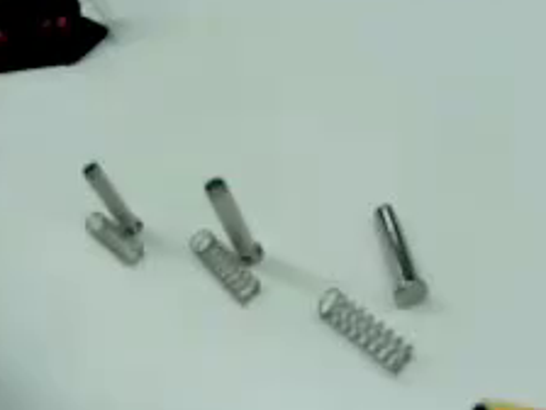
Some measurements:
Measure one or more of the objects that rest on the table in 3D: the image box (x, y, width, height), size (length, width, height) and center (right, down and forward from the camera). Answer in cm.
1. metal pin: [375, 205, 52, 103]; [5.7, 1.5, 1.5]; [6.4, 2.5, 25.4] cm

